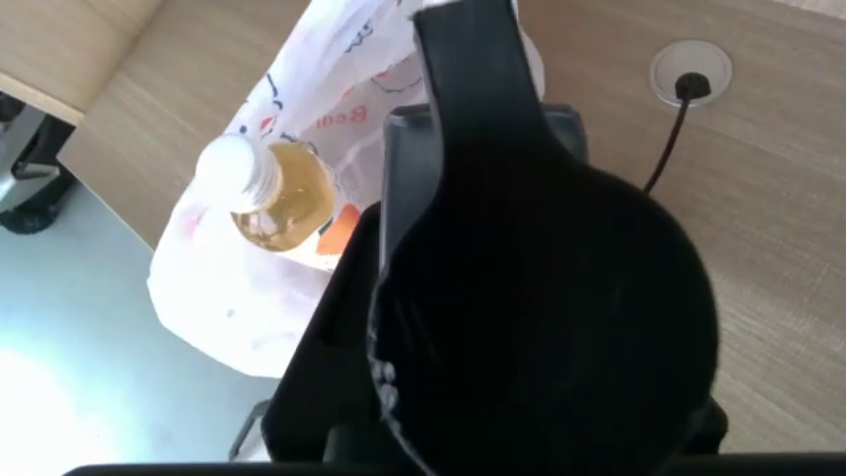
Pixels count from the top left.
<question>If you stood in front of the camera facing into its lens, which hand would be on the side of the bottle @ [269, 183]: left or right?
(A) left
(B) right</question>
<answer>(B) right</answer>
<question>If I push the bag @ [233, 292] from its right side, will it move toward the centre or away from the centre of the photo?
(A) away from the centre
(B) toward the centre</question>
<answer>(A) away from the centre</answer>
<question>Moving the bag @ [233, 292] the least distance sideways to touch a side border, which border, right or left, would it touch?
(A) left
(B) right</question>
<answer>(A) left</answer>
